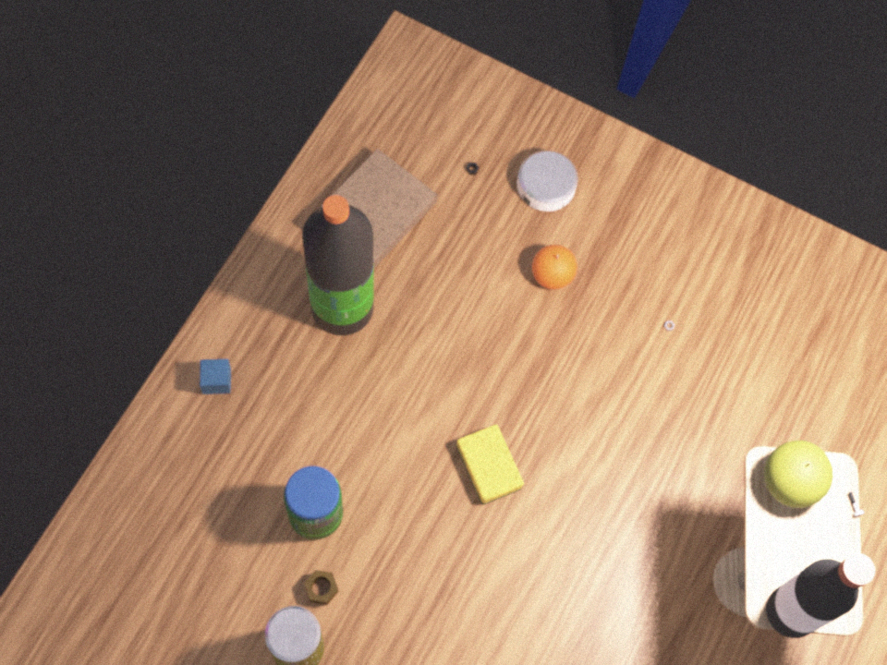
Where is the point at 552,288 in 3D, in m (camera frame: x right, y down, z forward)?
(0.151, -0.061, 1.931)

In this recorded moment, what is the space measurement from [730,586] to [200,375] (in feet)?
2.461

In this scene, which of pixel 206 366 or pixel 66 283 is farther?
pixel 66 283

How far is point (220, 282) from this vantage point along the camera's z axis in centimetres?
193.8

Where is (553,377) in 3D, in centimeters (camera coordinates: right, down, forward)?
(15.2, 6.2, 190.8)

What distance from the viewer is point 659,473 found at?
1864mm

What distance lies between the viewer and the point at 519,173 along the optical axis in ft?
6.510

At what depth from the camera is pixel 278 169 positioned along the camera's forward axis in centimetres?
306.7

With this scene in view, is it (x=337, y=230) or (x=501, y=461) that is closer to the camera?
(x=337, y=230)

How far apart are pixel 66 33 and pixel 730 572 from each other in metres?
2.092

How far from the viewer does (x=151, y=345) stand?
2.903 meters

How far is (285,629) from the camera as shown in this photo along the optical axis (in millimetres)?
1647

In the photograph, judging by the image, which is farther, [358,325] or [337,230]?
[358,325]

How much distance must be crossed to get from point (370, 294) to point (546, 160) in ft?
1.143

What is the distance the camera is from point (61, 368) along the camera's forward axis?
2.877 meters

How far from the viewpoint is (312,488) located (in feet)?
5.641

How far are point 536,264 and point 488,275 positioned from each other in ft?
0.253

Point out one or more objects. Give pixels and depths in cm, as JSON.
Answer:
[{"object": "nut", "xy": [321, 576], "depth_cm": 177.5}, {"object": "bottle", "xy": [818, 595], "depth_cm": 139.2}]
